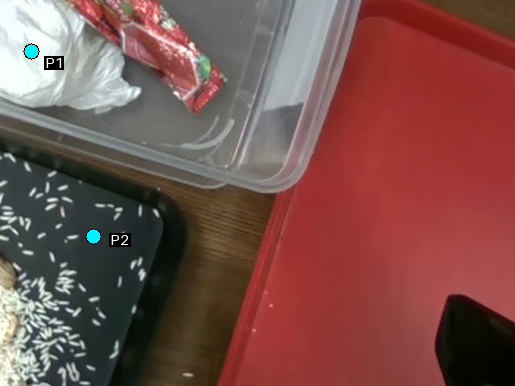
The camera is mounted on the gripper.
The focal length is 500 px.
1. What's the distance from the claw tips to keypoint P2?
23.3 cm
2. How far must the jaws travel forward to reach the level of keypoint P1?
20.1 cm
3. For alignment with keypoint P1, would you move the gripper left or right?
left
